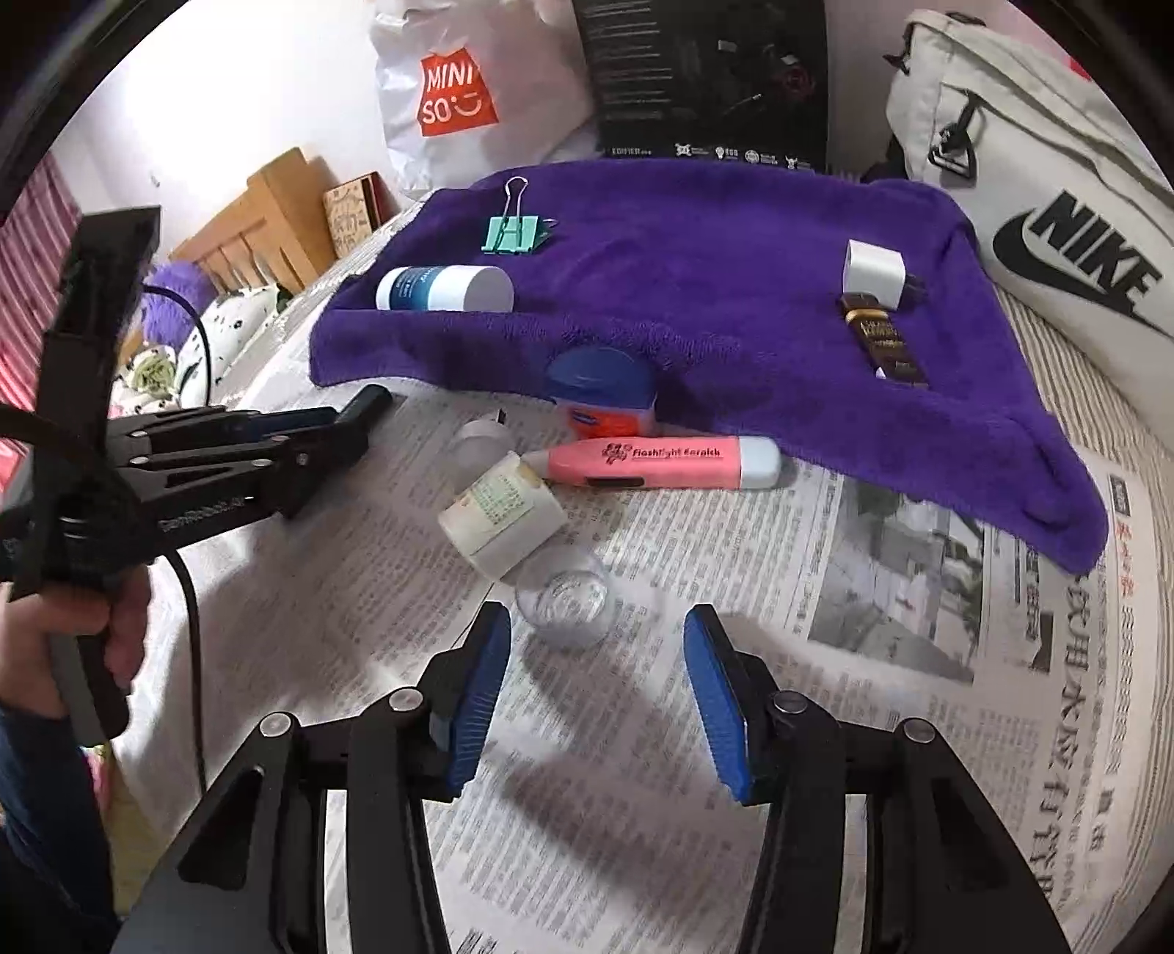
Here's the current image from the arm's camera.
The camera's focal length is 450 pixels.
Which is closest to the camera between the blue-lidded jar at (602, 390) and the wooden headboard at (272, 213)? The blue-lidded jar
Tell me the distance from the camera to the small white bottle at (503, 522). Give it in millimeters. 130 millimeters
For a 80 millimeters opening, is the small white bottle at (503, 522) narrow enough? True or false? True
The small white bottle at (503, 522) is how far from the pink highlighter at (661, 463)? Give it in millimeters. 53 millimeters
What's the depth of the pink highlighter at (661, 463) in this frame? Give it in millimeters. 144 millimeters
